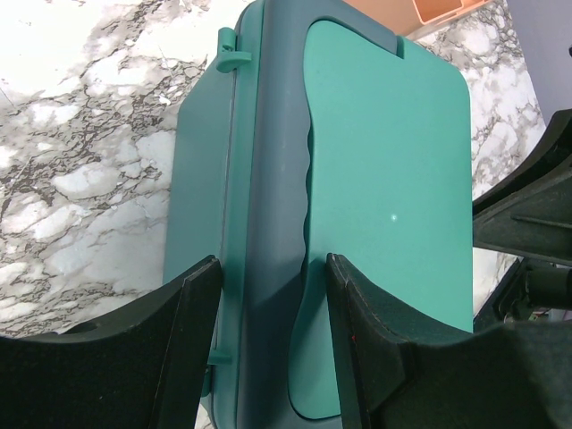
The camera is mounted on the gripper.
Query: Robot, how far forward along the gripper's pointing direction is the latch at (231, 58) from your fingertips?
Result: About 7.0 cm.
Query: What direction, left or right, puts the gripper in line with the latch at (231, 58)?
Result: Left.
